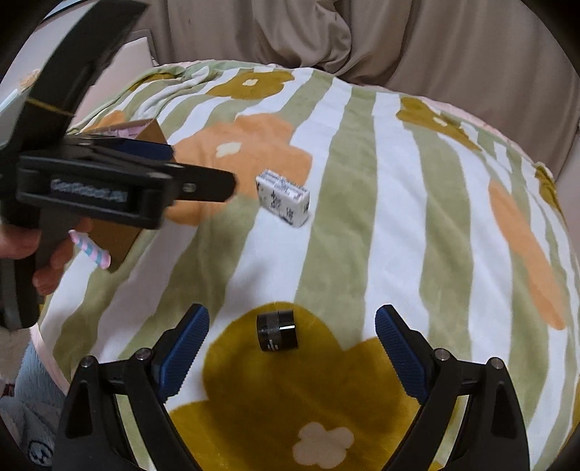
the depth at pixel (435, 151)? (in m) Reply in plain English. The estimated depth of pixel (435, 151) from the camera is 0.266 meters.
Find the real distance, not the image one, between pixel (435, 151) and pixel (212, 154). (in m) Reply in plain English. Between pixel (435, 151) and pixel (212, 154), the distance is 0.348 meters.
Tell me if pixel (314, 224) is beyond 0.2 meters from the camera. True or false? true
